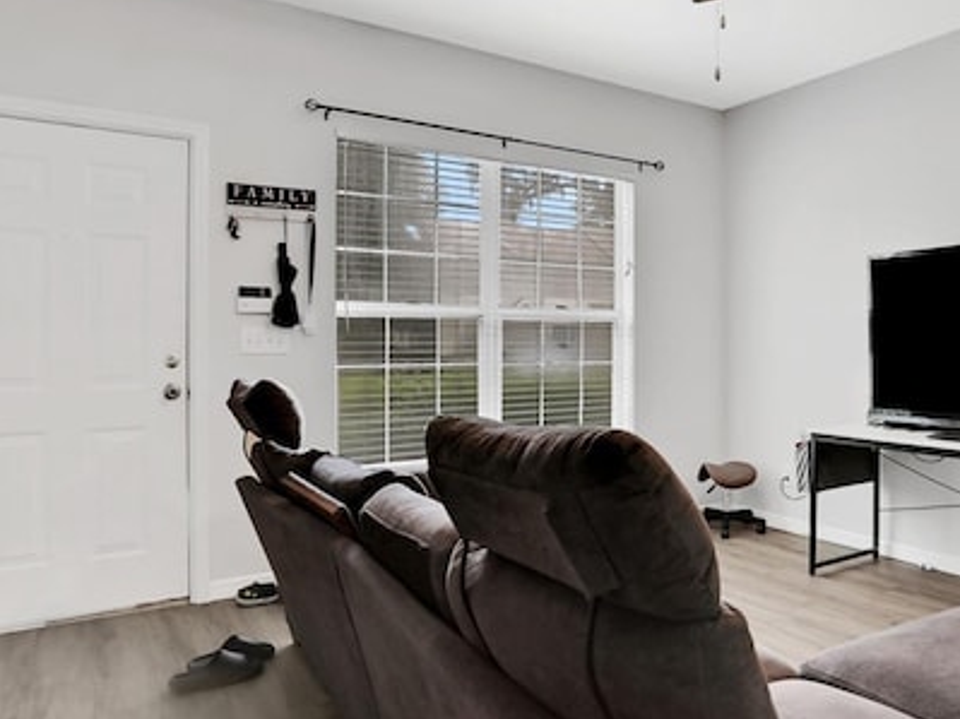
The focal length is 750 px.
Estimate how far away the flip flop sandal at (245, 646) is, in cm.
269.9
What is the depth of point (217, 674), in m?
2.580
